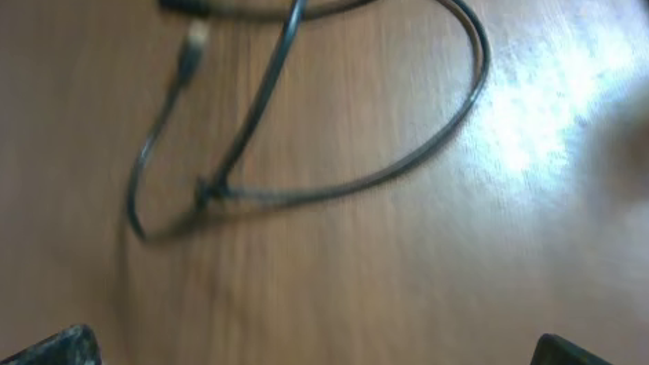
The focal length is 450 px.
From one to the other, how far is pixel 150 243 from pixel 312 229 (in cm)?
10.5

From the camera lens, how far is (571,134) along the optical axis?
0.296 meters

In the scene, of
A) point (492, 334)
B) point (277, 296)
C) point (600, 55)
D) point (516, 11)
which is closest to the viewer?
point (492, 334)

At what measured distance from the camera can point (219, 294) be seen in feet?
0.880

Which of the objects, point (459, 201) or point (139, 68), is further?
point (139, 68)

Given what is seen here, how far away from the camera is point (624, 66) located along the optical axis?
316mm

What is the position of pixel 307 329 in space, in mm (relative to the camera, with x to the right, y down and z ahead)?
(-10, 85, 254)

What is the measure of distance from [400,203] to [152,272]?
16.2 centimetres

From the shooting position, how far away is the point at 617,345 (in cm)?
23.6

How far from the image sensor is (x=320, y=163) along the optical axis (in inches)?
11.92

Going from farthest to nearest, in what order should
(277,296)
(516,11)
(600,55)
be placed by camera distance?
(516,11)
(600,55)
(277,296)

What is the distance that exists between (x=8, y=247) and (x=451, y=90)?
322 mm

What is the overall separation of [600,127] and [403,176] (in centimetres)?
13.6

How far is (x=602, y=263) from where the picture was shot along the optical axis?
0.256 metres

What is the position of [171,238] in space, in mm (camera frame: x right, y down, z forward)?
(-99, 37, 288)

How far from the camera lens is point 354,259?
0.888 ft

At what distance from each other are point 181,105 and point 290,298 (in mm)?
170

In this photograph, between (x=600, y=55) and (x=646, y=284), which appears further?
(x=600, y=55)

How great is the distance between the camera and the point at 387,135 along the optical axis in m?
0.308

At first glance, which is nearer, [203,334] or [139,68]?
[203,334]

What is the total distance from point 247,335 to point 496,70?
0.249 m

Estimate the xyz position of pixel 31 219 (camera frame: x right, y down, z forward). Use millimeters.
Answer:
(-202, 26, 304)

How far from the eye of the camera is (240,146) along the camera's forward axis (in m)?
0.312
